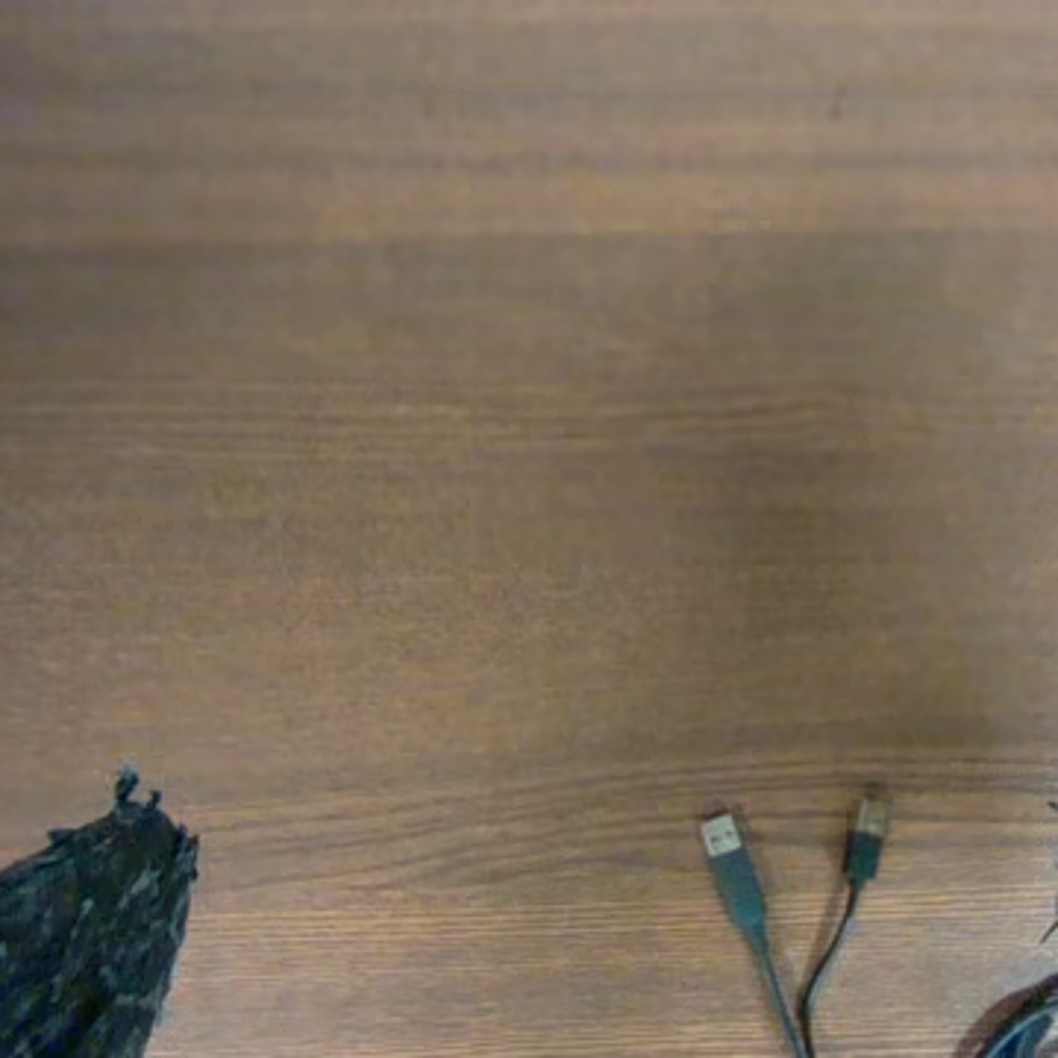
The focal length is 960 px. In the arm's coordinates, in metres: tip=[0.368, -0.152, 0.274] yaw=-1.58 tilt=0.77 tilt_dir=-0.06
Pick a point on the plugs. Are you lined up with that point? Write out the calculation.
Plugs: pixel (727, 841)
Spot straight below the gripper: (619, 848)
Gap right in the picture ≈ 0.041 m
Gap up in the picture ≈ 0.003 m
Picture right, in the arm's axes = (cos(yaw), sin(yaw)) = (cos(-1.58), sin(-1.58)) = (-0.009, -1.000)
Picture up, in the arm's axes = (-sin(yaw), cos(yaw)) = (1.000, -0.009)
Move = gap right · picture right + gap up · picture up = 0.041 · (-0.009, -1.000) + 0.003 · (1.000, -0.009) = (0.003, -0.041) m
Target = tip + move = (0.368, -0.152) + (0.003, -0.041) = (0.371, -0.193) m
Length of the move = √(0.003² + (-0.041)²) = 0.041 m
Lined up (within 0.02 m)? 0.041 ≥ 0.02, so no
